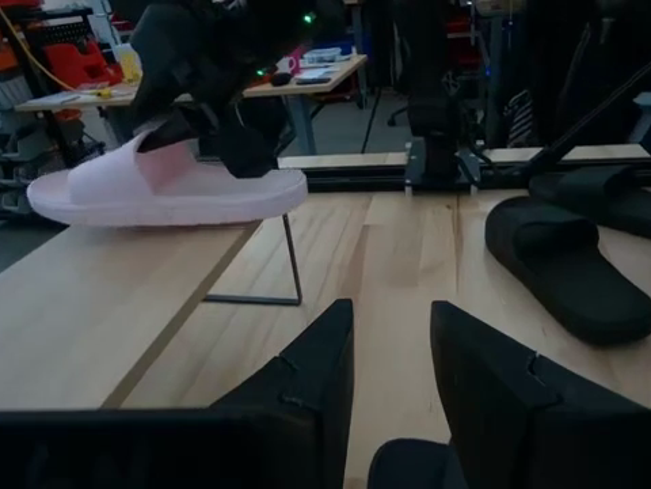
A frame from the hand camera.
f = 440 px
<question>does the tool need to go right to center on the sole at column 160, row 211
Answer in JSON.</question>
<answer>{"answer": false}</answer>
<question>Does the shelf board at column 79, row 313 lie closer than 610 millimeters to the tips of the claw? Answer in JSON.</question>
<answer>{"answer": true}</answer>
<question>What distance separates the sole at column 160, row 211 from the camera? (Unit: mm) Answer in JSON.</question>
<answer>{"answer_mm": 363}</answer>
